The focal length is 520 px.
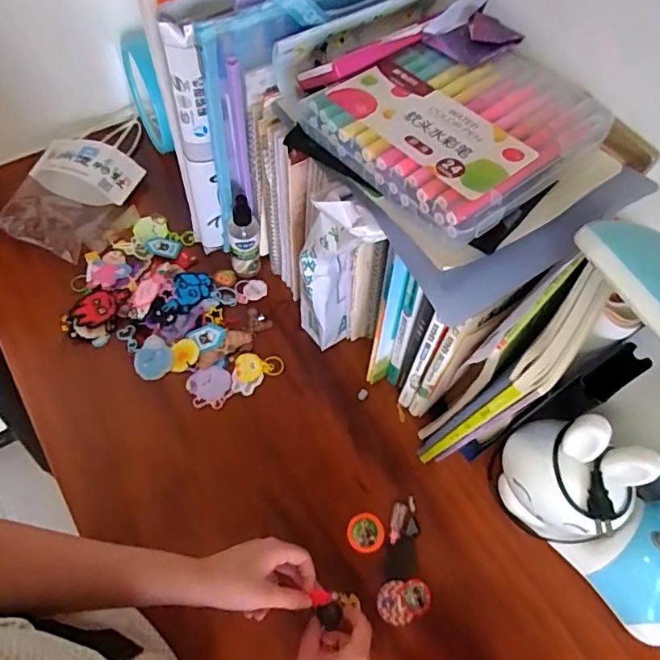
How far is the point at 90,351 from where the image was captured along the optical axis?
26.25 inches

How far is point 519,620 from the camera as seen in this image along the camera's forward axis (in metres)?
0.533

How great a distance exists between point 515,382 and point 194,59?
15.00 inches

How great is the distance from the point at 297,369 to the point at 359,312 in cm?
10.6

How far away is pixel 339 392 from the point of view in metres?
0.640

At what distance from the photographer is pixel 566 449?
49.1cm

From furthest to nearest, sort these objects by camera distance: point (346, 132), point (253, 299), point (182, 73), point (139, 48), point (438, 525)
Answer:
point (139, 48) → point (253, 299) → point (438, 525) → point (182, 73) → point (346, 132)

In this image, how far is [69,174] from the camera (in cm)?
72.6

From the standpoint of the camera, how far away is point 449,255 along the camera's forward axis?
384mm

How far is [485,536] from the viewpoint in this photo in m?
0.573

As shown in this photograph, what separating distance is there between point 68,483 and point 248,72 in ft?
1.845

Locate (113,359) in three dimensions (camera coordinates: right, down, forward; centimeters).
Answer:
(-27.3, 3.7, 65.9)

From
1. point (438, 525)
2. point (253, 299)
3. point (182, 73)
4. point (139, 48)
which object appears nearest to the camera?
point (182, 73)

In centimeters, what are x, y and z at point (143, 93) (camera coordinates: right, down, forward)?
(-28.5, -36.1, 80.0)

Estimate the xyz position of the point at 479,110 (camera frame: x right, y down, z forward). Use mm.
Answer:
(121, -177, 422)

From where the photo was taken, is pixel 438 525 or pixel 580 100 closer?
pixel 580 100

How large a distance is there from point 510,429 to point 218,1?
49.2 cm

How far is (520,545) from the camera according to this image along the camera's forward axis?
1.860 ft

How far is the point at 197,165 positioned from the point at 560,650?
62.6 centimetres

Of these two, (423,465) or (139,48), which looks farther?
(139,48)

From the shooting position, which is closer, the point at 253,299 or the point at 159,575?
the point at 159,575

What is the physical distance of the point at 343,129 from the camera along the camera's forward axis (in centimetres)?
40.9

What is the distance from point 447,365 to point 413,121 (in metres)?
0.225
